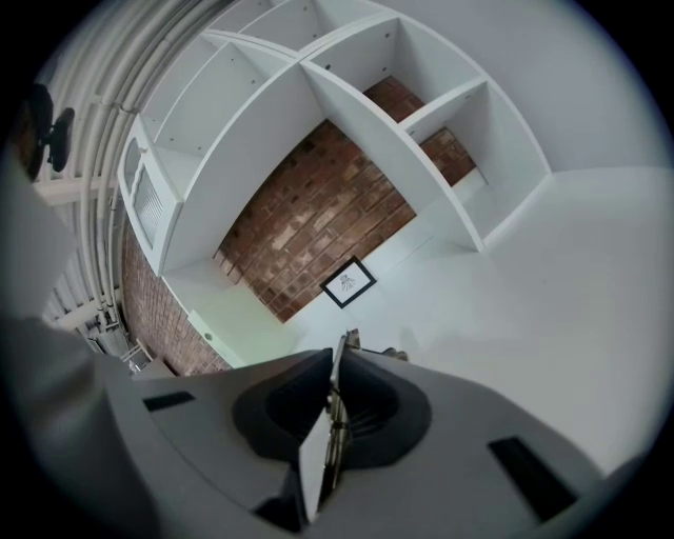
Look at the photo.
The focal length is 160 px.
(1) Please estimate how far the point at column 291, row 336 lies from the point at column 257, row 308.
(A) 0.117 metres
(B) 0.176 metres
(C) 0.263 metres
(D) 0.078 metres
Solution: B
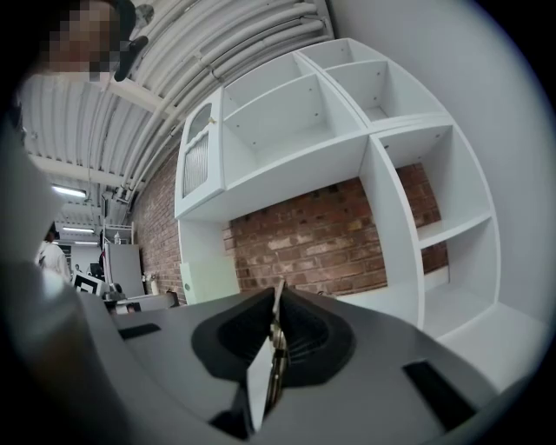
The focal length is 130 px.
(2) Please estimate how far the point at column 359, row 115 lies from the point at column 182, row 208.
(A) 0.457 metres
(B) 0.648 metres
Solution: B
